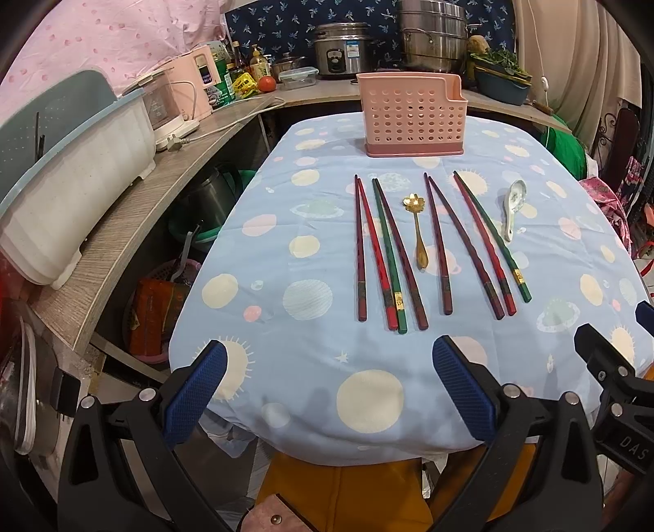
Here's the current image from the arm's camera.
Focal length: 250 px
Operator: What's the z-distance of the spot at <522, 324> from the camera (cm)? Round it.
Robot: 18 cm, roughly.
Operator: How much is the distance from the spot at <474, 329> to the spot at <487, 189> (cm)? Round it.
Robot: My estimate is 23 cm.
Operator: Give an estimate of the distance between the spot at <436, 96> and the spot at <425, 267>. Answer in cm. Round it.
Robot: Around 29 cm, point to point.
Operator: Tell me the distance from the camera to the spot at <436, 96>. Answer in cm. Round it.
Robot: The spot at <436, 96> sits about 30 cm away.
